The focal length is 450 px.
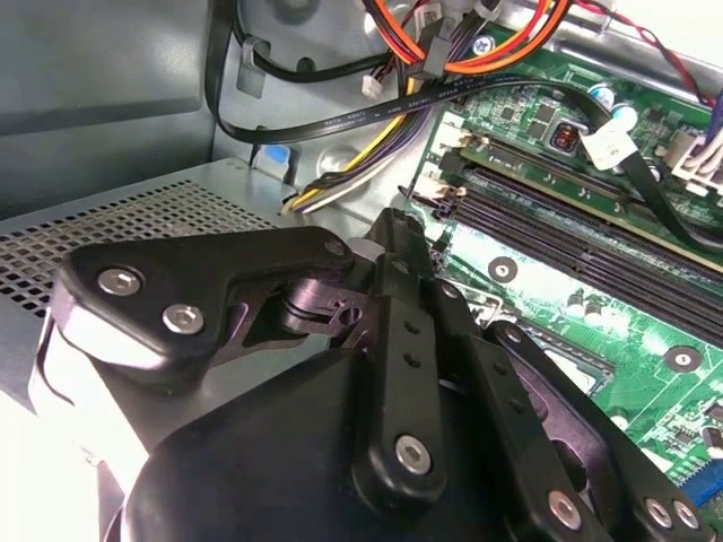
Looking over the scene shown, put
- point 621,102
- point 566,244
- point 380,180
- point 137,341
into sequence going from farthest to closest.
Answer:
point 380,180 > point 566,244 > point 621,102 > point 137,341

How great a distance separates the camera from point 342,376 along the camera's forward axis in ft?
0.270

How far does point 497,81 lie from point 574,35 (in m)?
0.035

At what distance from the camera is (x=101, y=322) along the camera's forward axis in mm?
65

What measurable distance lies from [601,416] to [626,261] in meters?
0.083

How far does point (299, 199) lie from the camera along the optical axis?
7.76 inches

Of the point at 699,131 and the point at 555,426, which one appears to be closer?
the point at 555,426

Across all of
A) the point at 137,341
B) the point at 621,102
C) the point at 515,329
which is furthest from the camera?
the point at 621,102

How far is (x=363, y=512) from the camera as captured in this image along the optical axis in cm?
6.0

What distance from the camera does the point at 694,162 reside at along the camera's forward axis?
0.407 feet

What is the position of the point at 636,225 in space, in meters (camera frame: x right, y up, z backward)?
(0.080, 0.013, -0.129)

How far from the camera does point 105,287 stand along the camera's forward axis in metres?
0.069

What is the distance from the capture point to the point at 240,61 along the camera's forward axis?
20.7cm

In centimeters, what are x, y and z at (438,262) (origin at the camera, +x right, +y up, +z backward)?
(3.4, 0.3, -19.5)

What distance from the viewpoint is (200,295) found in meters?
0.077

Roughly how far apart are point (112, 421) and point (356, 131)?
0.528ft

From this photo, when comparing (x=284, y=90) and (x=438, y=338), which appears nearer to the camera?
(x=438, y=338)

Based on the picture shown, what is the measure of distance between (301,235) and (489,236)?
0.095 metres

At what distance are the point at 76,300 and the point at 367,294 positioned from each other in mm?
67

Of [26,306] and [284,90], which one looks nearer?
[26,306]

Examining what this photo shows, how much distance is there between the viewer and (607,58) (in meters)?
0.150

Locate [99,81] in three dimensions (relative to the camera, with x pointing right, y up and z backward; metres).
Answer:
(-0.093, 0.066, -0.157)
